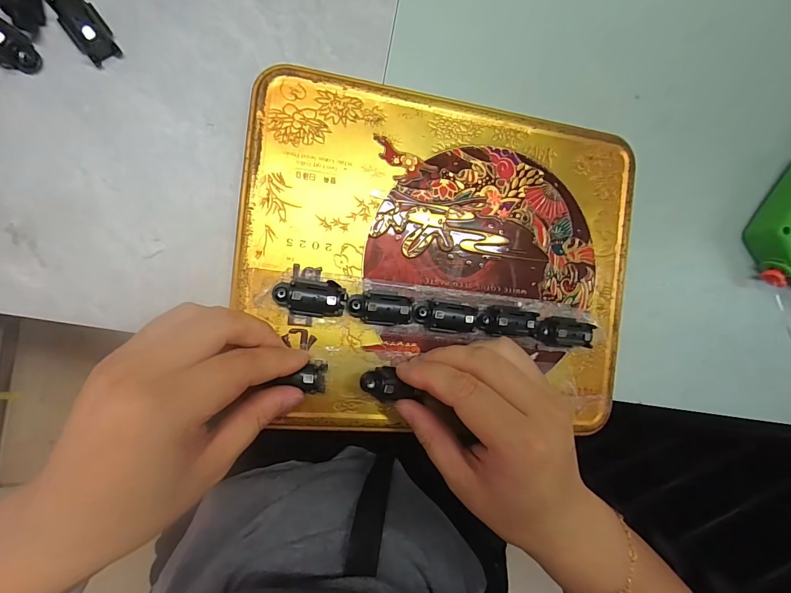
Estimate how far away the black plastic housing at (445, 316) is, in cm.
21.7
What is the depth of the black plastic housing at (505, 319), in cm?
22.6
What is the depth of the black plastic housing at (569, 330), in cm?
23.6
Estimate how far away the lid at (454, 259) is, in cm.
22.3
